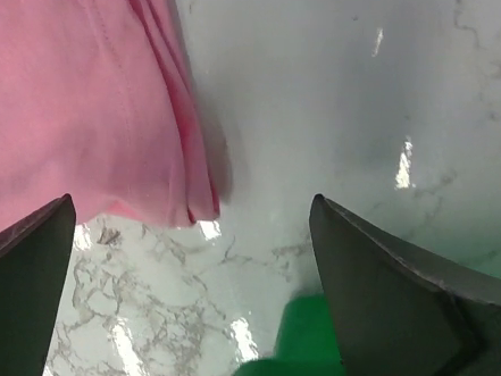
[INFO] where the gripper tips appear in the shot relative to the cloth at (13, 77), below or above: below
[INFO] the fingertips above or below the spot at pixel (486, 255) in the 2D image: above
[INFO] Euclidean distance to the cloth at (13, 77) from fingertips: 10 cm
